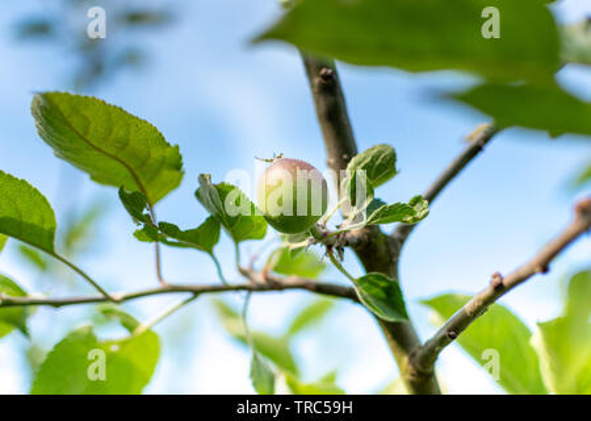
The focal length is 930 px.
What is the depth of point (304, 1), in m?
0.21
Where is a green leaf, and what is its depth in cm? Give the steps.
Pixel: (108, 144)
Edge pixels: (32, 103), (180, 180)
Apparent span = sqrt((180 - 32)**2 + (180 - 103)**2) = 167 px
Real span ~ 6.5 cm
Depth = focal length * real span / apparent span = 930 * 6.5 / 167 = 36.2 cm
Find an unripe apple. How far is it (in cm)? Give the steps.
Pixel: (292, 195)
Edge pixels: (284, 158), (300, 232)
Apparent span = sqrt((300 - 284)**2 + (232 - 158)**2) = 76 px
Real span ~ 2.7 cm
Depth = focal length * real span / apparent span = 930 * 2.7 / 76 = 33.0 cm
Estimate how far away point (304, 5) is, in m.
0.21
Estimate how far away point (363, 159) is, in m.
0.34
